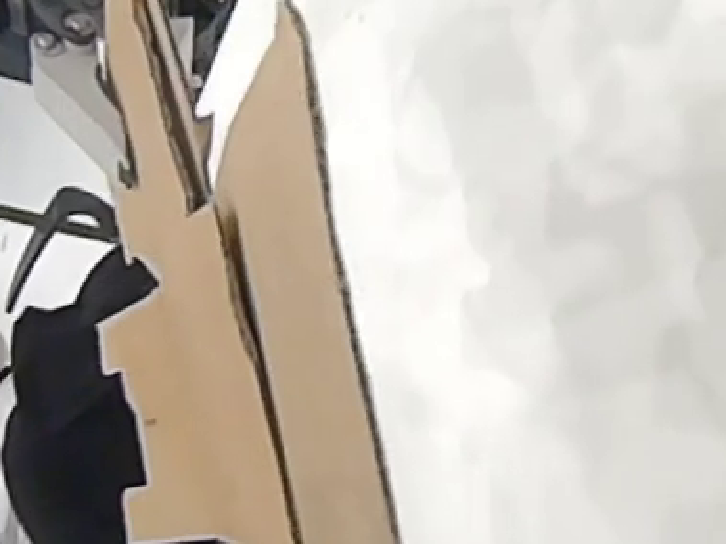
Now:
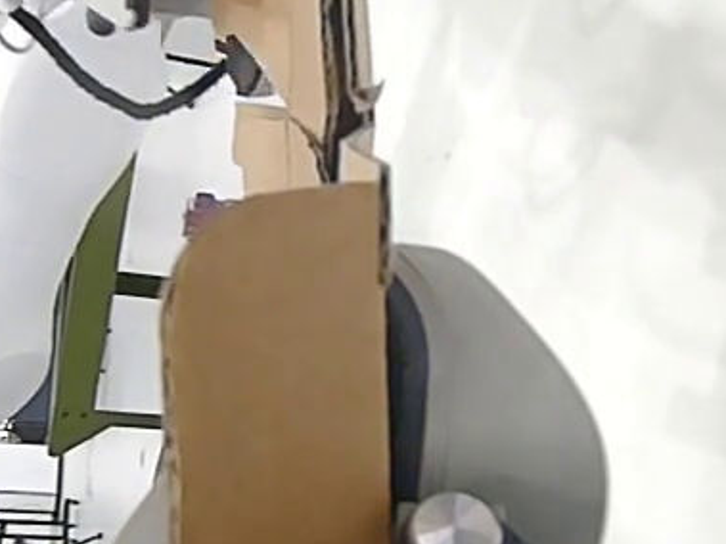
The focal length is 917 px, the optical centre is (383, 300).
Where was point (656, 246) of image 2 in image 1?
[548, 157]
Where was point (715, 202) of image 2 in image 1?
[611, 129]
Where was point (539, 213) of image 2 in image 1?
[445, 96]
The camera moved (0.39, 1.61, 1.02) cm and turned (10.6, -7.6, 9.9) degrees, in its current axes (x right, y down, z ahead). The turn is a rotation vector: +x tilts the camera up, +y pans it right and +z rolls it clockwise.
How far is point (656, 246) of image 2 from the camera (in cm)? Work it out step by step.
Match in image 1: (548, 157)
Lens distortion: small
Corrected for the turn = (548, 157) rotated by (-10.6, 7.6, -9.9) degrees = (661, 288)
Shift in y = 288 - 246 = 42 px
Pixels from centre = 288 - 300 = -12 px
Depth = (focal length * move down - pixels from centre * move ahead) / shift = (917 * 1.61 - (-12) * 1.02) / 42 = (1476.37 - (-12.24)) / 42 = 1488.61 / 42 = 35.4 cm
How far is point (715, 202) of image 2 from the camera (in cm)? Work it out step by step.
Match in image 1: (611, 129)
Lens distortion: small
Corrected for the turn = (611, 129) rotated by (-10.6, 7.6, -9.9) degrees = (719, 249)
Shift in y = 249 - 202 = 47 px
Pixels from centre = 249 - 300 = -51 px
Depth = (focal length * move down - pixels from centre * move ahead) / shift = (917 * 1.61 - (-51) * 1.02) / 47 = (1476.37 - (-52.02)) / 47 = 1528.39 / 47 = 32.5 cm
